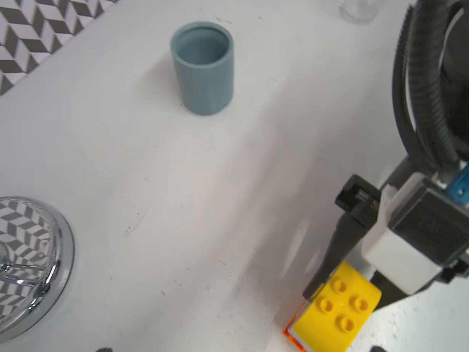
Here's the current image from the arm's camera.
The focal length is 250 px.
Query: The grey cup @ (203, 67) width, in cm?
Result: 6.9
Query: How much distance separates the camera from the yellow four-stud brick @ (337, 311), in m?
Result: 0.180
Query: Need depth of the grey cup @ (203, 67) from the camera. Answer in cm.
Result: 28.1
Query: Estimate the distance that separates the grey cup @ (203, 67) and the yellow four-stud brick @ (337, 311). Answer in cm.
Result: 25.5
